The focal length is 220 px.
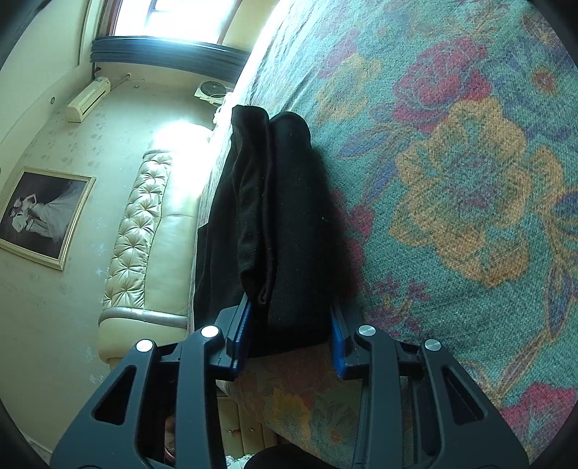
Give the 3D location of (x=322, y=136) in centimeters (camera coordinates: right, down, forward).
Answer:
(2.7, -8.1, 17.0)

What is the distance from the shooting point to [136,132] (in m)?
1.730

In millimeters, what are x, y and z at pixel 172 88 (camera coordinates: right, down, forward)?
(-1547, -1952, 2184)

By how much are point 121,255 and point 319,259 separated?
145.2 cm

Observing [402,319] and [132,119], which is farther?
[132,119]

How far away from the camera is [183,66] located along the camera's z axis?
195.2 cm

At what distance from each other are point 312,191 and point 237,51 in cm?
294.2

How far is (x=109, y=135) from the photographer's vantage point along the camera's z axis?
1.571 metres

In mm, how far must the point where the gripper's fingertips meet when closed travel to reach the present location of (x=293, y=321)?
35

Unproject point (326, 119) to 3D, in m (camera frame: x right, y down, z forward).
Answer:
(0.031, -0.097, 0.167)

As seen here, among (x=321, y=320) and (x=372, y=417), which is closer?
(x=372, y=417)

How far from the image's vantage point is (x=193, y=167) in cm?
152.6

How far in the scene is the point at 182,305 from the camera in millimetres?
1048

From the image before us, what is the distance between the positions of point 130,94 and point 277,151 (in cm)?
319.5

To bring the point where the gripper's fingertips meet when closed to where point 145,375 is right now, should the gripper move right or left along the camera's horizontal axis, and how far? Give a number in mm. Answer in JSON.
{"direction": "left", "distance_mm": 44}

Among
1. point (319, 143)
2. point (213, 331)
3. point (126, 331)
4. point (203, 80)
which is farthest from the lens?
point (203, 80)

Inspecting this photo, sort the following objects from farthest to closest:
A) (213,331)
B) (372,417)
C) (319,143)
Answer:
(319,143) → (213,331) → (372,417)

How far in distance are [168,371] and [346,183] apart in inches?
5.43

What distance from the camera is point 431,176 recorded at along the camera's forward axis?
84 millimetres

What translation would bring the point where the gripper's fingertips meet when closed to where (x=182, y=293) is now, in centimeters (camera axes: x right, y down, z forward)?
(-58.2, 28.1, 95.3)

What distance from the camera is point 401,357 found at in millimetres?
63

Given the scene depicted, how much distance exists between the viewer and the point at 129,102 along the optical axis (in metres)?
1.823

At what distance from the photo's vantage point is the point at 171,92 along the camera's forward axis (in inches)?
84.24

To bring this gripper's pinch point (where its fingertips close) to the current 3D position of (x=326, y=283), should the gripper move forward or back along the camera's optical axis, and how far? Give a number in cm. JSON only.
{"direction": "back", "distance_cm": 2.5}

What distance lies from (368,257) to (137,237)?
1461mm

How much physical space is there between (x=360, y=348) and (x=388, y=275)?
0.140 ft

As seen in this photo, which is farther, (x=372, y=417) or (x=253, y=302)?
(x=253, y=302)
